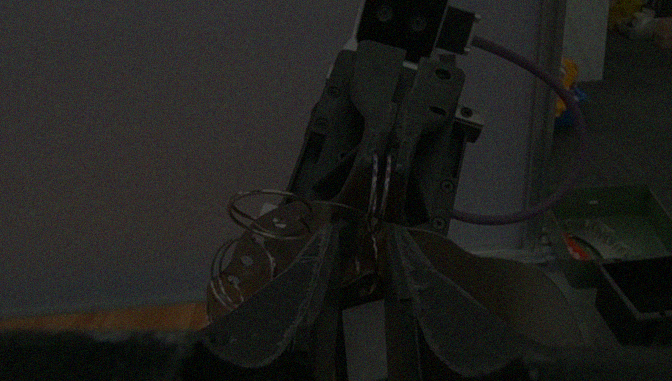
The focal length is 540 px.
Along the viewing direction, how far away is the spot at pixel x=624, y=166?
Approx. 271.4cm
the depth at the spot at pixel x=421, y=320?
Approx. 8.5cm
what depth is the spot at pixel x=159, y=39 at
Approx. 73.8cm
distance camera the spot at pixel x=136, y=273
Approx. 92.8cm
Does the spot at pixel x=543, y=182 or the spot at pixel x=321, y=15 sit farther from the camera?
The spot at pixel x=543, y=182
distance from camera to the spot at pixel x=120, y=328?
Approx. 84.6cm
